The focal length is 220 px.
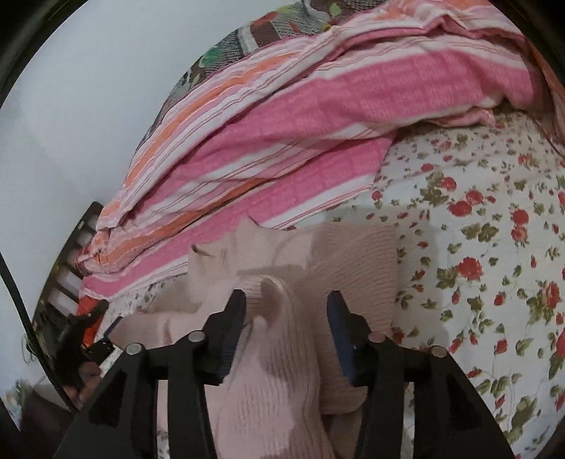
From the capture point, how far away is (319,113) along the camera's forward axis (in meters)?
0.211

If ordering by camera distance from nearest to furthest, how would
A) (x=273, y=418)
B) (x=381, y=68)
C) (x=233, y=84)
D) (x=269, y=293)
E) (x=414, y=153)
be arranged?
1. (x=273, y=418)
2. (x=269, y=293)
3. (x=381, y=68)
4. (x=414, y=153)
5. (x=233, y=84)

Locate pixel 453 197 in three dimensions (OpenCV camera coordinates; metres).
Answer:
(0.154, -0.040, 0.156)

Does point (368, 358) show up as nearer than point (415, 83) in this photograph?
Yes

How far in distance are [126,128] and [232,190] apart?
59.3 cm

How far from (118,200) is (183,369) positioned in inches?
24.31

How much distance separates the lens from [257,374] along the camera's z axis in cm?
11.2

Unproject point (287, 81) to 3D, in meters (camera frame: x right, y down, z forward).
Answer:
(0.001, -0.190, 0.209)

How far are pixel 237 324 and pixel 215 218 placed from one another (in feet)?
1.012

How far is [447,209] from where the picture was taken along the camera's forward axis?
15.4cm

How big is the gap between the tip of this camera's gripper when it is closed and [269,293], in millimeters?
15

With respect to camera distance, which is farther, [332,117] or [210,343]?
[332,117]

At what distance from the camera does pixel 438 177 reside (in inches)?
7.01

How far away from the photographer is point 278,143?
251 mm

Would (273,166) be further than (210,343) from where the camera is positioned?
Yes

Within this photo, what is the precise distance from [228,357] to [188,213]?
14.02 inches

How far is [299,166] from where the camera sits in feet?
0.941

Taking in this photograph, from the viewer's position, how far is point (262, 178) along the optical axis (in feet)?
0.994

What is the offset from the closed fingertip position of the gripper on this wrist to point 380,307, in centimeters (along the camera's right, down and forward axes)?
(6.0, 0.7, -0.1)

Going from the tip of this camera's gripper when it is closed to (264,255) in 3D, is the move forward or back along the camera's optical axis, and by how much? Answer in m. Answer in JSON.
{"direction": "forward", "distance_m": 0.112}

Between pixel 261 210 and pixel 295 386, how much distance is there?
0.242 m

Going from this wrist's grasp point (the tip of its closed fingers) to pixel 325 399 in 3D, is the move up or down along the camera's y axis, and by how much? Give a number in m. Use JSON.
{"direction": "down", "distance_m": 0.055}

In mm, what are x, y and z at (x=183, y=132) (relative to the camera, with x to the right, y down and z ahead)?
(-157, -163, 274)

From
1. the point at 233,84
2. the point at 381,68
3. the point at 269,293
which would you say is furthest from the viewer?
the point at 233,84

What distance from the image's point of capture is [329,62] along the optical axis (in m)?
0.190

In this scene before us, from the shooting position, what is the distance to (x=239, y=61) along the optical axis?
0.853ft

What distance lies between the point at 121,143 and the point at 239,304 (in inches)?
33.84
